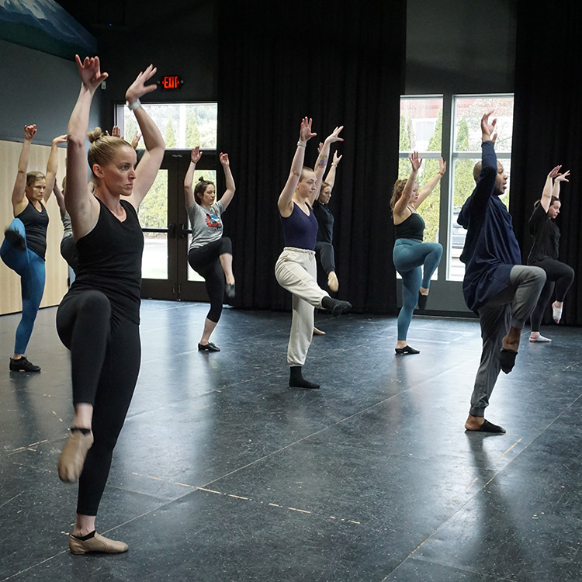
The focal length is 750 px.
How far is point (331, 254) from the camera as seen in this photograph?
25.2 ft

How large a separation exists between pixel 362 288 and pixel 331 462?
5933mm

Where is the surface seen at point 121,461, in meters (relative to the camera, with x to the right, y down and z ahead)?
(-0.83, 0.83, 3.68)

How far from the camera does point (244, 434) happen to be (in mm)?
4164

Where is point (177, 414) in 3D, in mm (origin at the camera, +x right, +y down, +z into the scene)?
(-685, 746, 4543)

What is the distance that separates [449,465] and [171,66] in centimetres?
820

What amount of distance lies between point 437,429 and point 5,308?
6.44m

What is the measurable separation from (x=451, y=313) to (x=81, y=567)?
745 cm

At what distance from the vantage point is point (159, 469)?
356 centimetres

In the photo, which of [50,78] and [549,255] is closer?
[549,255]

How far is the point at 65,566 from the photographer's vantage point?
2.54 meters

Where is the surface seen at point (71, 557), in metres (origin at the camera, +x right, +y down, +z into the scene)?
(-0.77, 0.93, 2.62)

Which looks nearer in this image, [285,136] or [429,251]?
[429,251]

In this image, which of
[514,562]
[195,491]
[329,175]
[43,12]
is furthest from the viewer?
[43,12]

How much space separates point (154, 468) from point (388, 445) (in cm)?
125

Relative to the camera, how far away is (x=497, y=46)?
8938 millimetres

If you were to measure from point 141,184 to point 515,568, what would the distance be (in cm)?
188

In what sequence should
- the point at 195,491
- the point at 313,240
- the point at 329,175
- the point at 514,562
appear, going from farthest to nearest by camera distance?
the point at 329,175, the point at 313,240, the point at 195,491, the point at 514,562

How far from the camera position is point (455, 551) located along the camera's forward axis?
269 cm

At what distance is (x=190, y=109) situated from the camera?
10.6 metres

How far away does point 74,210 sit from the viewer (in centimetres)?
235

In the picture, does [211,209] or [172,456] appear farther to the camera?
[211,209]

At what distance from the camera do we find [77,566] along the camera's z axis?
2.55 m
